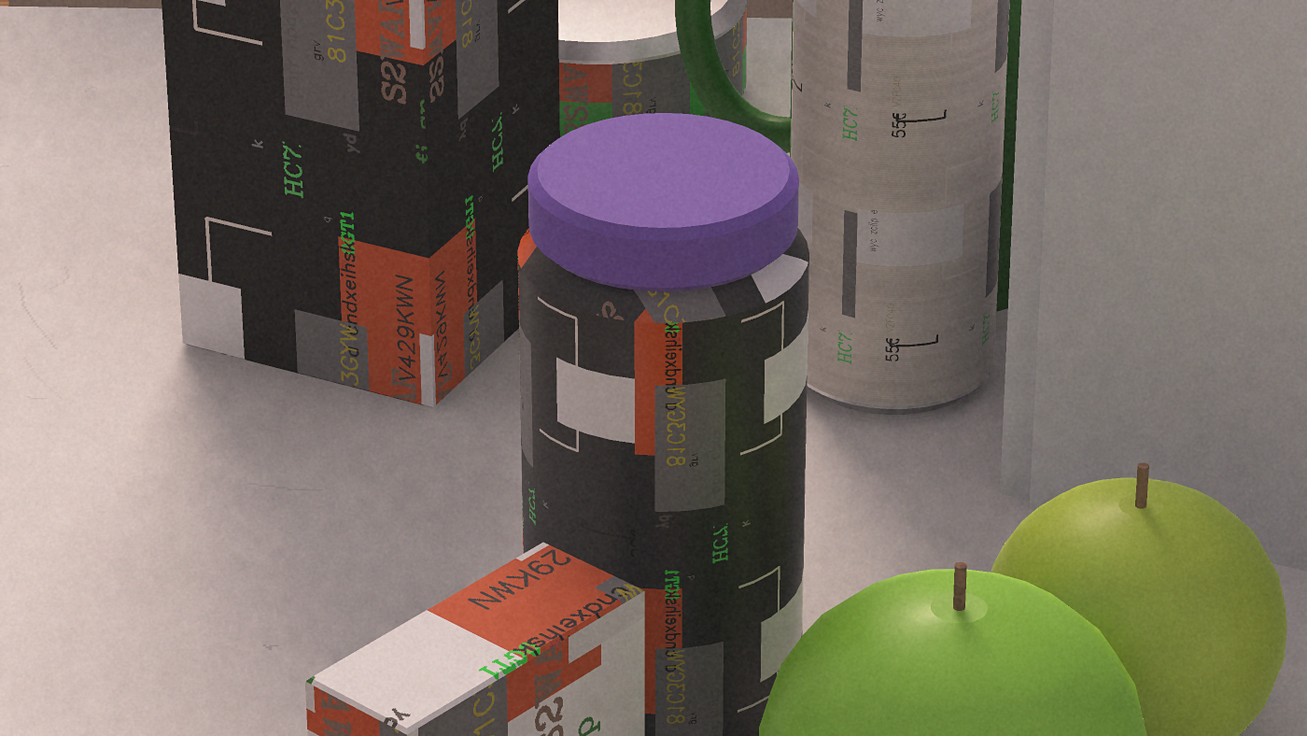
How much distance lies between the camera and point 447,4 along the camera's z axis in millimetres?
1071

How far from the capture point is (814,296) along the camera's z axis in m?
1.10

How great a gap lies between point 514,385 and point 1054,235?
163 millimetres

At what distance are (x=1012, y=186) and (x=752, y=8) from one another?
1.209 ft

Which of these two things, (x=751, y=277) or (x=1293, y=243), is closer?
(x=751, y=277)

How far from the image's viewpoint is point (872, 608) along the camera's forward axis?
0.90 metres

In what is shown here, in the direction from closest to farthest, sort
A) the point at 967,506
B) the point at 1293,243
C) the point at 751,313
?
the point at 751,313 → the point at 1293,243 → the point at 967,506

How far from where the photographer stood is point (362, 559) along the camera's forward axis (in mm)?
1052

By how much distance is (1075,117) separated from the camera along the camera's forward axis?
1.02 metres

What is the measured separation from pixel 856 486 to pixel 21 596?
8.11 inches

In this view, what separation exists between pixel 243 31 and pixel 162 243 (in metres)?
0.12

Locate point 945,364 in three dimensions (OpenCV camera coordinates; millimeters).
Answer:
(73, -1, 1103)

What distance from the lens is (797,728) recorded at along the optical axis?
0.89 meters

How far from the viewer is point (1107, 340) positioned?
3.414 ft

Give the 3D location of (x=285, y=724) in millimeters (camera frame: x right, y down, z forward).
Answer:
(-83, 81, 991)

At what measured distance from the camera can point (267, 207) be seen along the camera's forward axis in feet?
3.64

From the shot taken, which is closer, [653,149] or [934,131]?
[653,149]

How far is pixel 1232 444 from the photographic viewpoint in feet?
3.41

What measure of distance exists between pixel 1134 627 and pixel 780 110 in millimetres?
358

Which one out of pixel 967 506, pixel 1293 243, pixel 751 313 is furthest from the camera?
pixel 967 506

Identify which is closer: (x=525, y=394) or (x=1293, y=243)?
(x=525, y=394)

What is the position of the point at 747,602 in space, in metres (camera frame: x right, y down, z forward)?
(0.020, 0.051, 0.952)

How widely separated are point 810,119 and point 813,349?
6.4 centimetres
